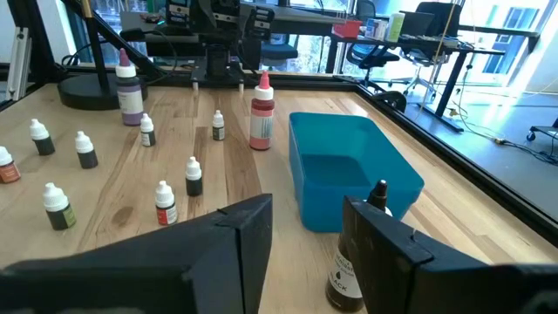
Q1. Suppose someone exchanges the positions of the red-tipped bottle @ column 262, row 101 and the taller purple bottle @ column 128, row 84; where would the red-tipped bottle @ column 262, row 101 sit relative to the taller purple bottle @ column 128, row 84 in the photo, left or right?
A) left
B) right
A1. A) left

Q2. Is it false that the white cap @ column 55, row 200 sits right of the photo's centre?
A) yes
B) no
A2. A) yes

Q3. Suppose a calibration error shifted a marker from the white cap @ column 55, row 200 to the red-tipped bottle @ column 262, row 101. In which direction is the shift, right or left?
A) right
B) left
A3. A) right

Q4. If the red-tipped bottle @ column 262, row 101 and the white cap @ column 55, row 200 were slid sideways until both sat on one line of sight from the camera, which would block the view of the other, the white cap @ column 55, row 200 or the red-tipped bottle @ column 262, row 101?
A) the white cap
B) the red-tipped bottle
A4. A) the white cap

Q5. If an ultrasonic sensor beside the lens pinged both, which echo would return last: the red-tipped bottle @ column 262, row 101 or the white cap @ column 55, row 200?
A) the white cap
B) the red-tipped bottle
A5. B) the red-tipped bottle

